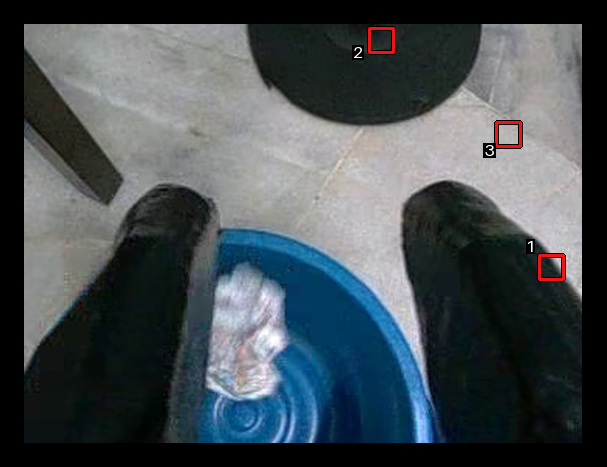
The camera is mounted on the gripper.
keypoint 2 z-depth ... 74.2 cm.
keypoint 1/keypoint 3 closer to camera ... Keypoint 1.
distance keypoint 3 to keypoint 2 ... 18.7 cm.
